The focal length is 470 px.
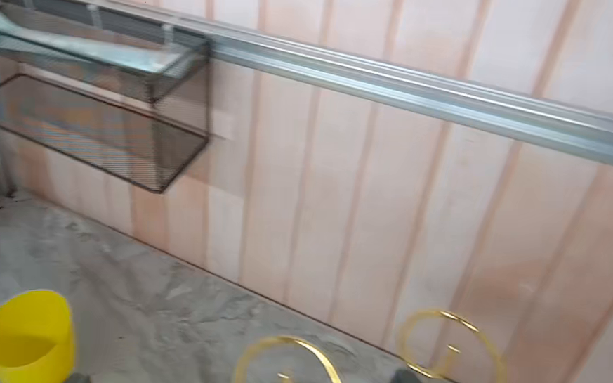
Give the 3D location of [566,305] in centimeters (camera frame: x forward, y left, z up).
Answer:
(58.6, -27.8, -11.1)

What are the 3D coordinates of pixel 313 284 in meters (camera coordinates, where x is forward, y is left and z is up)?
(0.704, -0.002, -0.121)

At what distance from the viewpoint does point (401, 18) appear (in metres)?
0.471

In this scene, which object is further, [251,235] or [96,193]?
[96,193]

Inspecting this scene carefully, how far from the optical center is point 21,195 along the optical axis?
80.9 centimetres

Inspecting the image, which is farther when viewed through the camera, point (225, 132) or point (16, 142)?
point (16, 142)

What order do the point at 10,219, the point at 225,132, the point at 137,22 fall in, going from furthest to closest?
the point at 10,219, the point at 225,132, the point at 137,22

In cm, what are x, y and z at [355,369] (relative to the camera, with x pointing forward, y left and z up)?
(66.6, -5.6, -21.4)

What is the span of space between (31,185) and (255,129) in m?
0.501

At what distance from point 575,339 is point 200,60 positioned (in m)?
0.513

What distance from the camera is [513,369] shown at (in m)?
0.657

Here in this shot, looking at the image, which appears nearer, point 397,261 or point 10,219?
point 397,261

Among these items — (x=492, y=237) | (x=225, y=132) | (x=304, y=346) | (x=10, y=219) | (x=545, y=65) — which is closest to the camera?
(x=545, y=65)

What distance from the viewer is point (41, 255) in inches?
28.44

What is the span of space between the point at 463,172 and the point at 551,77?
4.95 inches

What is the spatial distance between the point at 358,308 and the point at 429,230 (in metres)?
0.169

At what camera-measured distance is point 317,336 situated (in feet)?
2.267

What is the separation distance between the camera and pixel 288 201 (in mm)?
642

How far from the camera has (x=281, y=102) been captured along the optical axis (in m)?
0.566

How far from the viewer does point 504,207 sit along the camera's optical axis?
547 millimetres

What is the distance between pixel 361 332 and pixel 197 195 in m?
0.300

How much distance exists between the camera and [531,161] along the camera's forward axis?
0.510 m

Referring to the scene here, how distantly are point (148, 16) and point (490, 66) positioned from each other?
36.6cm
